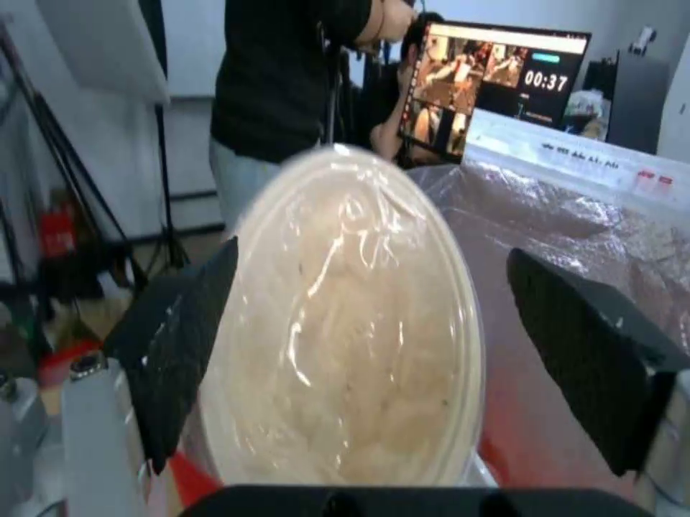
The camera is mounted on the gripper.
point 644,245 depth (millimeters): 257
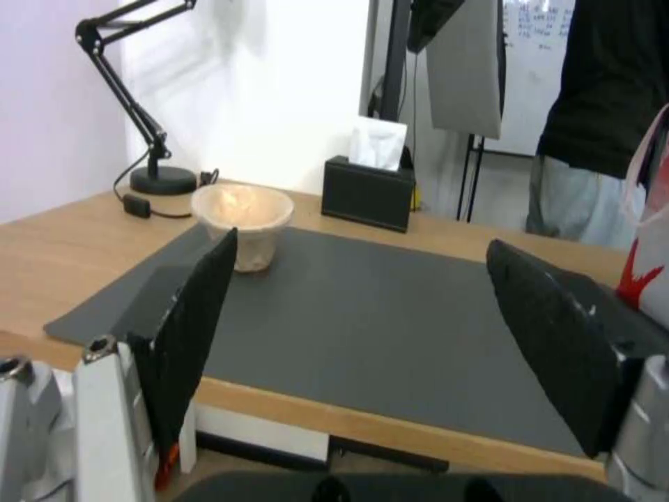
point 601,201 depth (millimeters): 1179
